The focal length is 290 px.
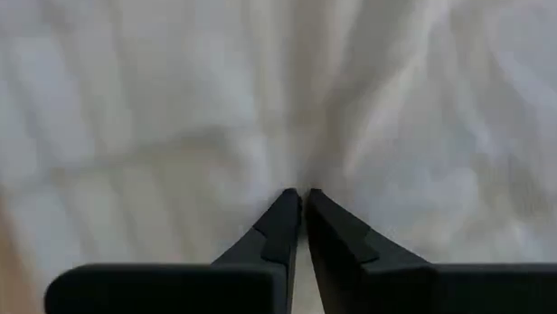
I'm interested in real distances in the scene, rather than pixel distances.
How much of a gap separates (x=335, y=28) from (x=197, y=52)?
0.050 m

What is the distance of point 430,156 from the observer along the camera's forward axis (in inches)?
4.15

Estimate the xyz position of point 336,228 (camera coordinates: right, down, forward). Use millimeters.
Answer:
(15, 18, 73)

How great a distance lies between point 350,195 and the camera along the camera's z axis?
0.108 metres

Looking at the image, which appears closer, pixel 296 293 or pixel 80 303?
pixel 80 303

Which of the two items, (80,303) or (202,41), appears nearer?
(80,303)

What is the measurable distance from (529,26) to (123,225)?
165mm

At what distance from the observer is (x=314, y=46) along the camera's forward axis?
4.02 inches

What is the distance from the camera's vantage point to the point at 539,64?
0.099 meters

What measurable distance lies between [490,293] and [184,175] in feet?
0.327

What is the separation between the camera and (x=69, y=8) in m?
0.107

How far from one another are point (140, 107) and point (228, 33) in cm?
4.3

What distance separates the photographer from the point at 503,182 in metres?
0.104

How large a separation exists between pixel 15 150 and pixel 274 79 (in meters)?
0.105

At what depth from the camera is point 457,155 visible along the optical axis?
0.105m

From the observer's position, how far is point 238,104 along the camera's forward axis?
0.108m

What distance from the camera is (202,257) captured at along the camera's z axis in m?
0.115

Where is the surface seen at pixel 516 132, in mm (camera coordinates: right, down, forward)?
(85, -9, 102)

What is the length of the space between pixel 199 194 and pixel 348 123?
62 mm

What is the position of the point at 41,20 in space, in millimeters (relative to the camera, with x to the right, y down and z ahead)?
(-88, -50, 109)
